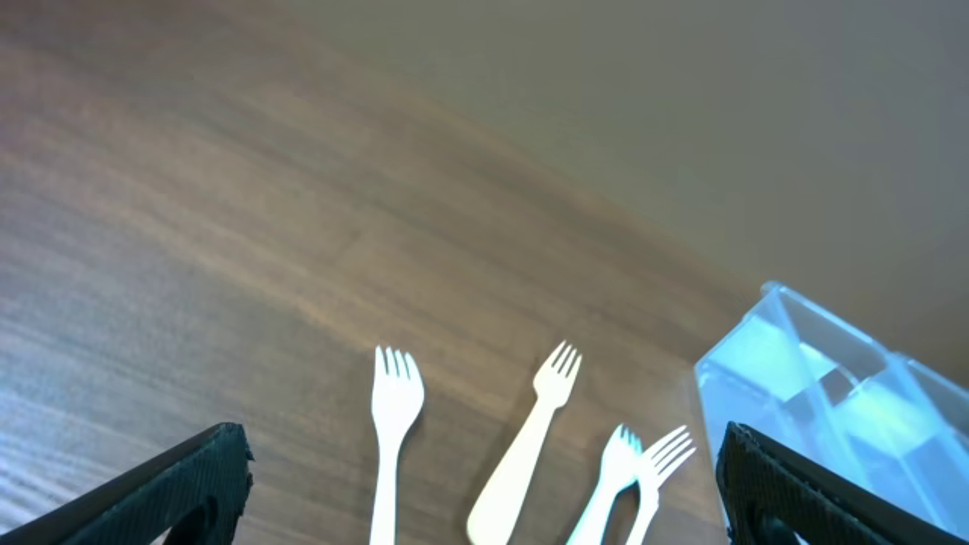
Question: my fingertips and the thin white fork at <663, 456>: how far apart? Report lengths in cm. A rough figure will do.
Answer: 27cm

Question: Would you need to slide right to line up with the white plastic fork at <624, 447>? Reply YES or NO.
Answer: YES

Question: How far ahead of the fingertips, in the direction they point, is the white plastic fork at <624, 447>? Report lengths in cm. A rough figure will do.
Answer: 16cm

